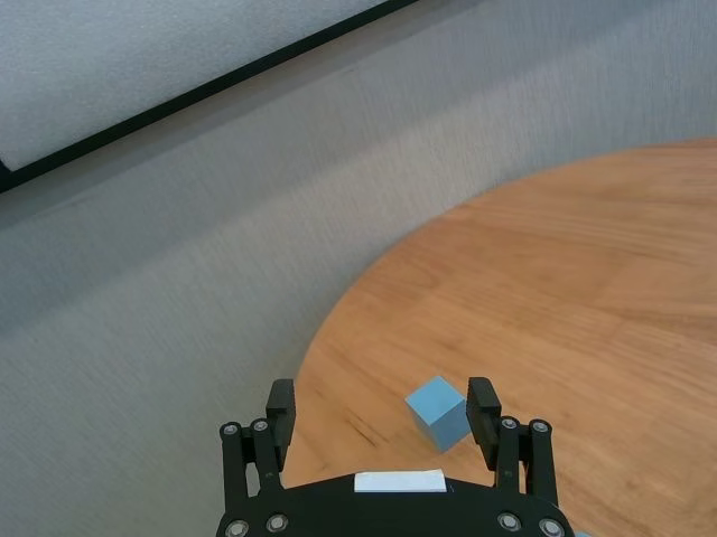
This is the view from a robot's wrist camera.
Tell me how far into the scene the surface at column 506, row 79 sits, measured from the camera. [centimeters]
53.0 centimeters

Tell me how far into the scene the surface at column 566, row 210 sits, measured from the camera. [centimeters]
46.6 centimeters

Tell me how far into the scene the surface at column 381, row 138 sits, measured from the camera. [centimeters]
50.2 centimeters

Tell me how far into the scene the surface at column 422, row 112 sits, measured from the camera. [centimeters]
50.8 centimeters

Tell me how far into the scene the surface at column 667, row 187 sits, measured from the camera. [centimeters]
43.3 centimeters

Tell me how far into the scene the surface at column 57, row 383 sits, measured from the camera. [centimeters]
47.8 centimeters

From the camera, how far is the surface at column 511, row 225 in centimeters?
48.5 centimeters

